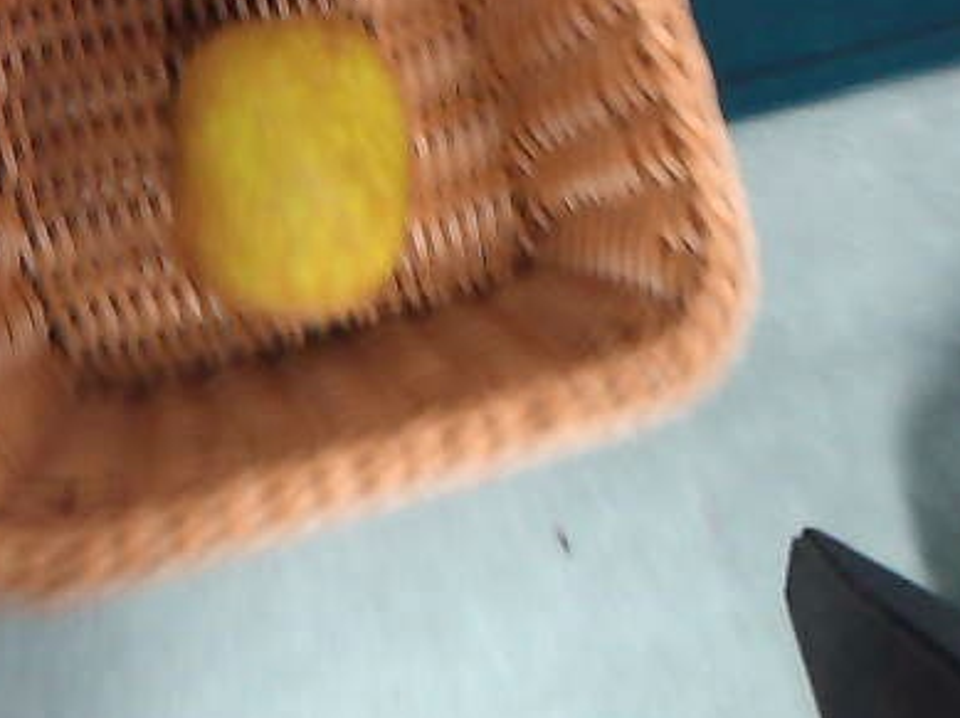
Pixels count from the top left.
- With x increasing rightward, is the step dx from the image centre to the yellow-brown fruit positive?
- No.
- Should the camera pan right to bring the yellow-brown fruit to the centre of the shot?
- No.
